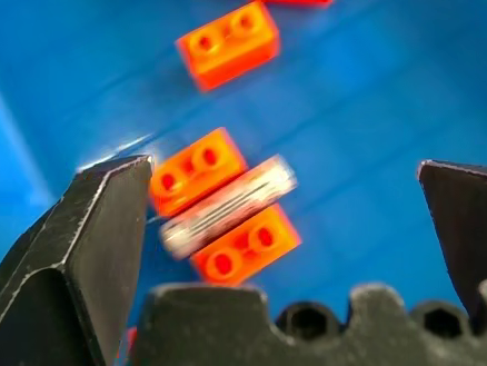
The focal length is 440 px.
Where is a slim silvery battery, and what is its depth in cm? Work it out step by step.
Pixel: (229, 208)
Edge pixels: (217, 190), (238, 224)
Apparent size = sqrt((238 - 217)^2 + (224 - 190)^2) = 40 px
Physical size ≈ 1.3 cm
Depth = focal length * physical size / apparent size = 440 * 1.3 / 40 = 14.3 cm
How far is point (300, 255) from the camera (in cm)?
15.1
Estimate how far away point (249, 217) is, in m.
0.143
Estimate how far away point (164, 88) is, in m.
0.165
